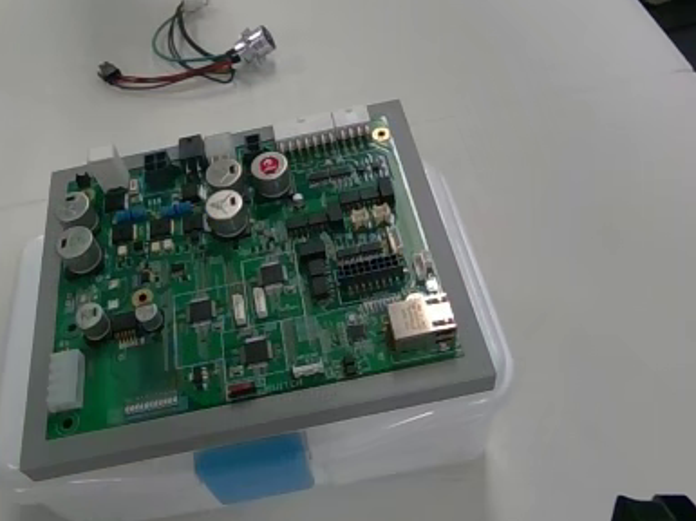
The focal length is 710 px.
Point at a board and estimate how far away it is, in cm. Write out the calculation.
Location: (340, 272)
Edge pixels: (58, 301), (422, 231)
Size in the image = √((422 − 58)² + (301 − 231)²) = 371 px
Physical size ≈ 17.0 cm
Distance = focal length × physical size / size in the image = 710 × 17.0 / 371 = 32.5 cm
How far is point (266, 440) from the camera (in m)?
0.312
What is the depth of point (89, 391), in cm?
29.6
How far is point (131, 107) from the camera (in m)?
0.629
